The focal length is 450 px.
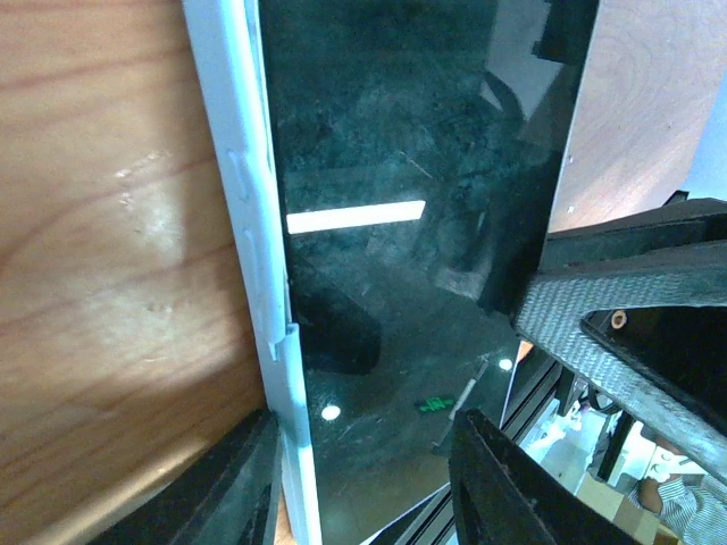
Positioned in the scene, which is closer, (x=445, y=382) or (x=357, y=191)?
(x=357, y=191)

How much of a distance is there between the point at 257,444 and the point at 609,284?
0.274 ft

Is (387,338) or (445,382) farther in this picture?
(445,382)

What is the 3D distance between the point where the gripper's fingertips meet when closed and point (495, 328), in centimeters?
4.7

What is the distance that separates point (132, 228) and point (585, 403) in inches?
17.03

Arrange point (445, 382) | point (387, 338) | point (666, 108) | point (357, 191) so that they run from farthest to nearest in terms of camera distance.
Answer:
point (666, 108), point (445, 382), point (387, 338), point (357, 191)

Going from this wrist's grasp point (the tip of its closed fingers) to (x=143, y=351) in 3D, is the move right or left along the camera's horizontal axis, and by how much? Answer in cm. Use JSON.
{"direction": "left", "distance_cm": 3.5}

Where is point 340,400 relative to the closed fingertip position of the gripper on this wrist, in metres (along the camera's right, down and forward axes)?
(-0.005, -0.009, -0.003)

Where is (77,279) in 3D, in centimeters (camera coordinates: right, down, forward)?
(-3.8, 0.1, 5.9)

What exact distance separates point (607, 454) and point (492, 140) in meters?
1.441

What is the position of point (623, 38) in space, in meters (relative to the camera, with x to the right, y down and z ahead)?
(0.115, -0.103, 0.192)

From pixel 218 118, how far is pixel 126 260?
0.024 m

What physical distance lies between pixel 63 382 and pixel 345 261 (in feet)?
0.149

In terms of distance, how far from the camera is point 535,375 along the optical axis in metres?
0.269

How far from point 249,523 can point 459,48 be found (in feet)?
0.289

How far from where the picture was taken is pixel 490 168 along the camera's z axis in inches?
3.56

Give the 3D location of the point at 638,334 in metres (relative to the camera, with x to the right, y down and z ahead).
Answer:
(0.074, 0.016, 0.117)

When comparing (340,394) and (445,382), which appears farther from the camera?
(445,382)

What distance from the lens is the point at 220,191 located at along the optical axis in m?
0.071

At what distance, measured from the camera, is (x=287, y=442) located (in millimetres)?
92

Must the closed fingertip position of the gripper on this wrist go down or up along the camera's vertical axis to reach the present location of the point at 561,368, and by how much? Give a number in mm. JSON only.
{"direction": "down", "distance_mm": 33}

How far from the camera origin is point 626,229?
0.411 feet

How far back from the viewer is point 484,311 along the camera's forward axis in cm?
11.2

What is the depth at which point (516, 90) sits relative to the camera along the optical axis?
0.085 m

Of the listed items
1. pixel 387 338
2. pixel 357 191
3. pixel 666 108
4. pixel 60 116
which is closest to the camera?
pixel 60 116

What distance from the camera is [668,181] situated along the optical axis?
434mm

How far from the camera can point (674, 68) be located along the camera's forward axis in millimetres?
288
